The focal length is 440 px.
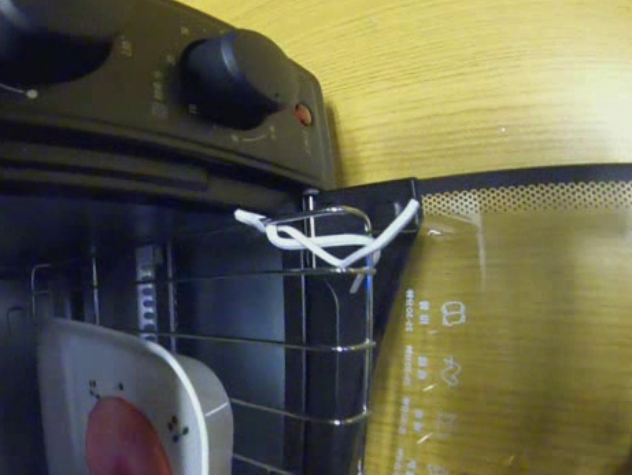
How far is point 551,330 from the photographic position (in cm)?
14.2

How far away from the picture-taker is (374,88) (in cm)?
19.8

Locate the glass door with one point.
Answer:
(564, 390)

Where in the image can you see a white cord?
(325,247)

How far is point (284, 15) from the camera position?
0.235 metres

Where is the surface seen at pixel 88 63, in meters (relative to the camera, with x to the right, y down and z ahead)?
(-0.048, -0.051, 0.088)

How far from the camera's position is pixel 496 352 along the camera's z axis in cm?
14.8

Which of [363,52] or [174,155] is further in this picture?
[363,52]

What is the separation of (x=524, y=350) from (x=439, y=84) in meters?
0.131

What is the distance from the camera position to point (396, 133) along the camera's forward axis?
187 millimetres

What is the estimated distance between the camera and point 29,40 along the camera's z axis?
0.070 meters

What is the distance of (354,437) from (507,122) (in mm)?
157

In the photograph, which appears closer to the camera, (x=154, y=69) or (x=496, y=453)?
(x=154, y=69)

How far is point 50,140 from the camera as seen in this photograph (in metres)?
0.087

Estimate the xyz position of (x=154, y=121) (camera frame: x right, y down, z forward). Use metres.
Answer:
(-0.039, -0.036, 0.107)

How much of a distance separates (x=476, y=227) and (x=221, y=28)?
0.121m

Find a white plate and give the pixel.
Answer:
(180,431)

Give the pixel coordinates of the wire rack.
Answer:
[296, 376]

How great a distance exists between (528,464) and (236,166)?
0.509 ft

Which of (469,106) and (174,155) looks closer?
(174,155)

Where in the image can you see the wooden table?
(481, 19)

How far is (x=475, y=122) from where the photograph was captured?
17.5cm
